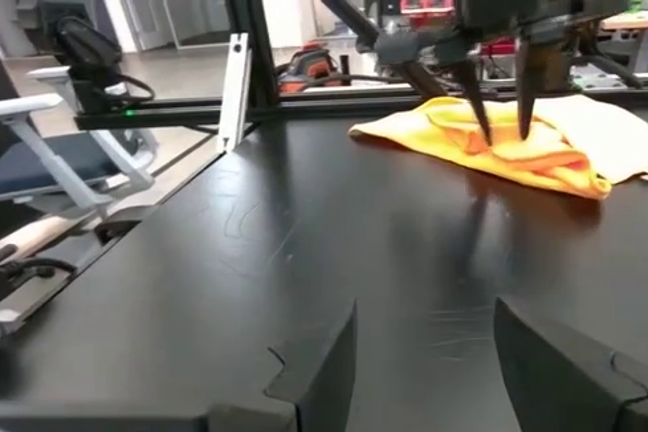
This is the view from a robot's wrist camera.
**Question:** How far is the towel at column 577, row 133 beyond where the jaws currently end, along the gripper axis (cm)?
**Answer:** 27.2

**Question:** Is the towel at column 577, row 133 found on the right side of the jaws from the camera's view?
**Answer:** Yep

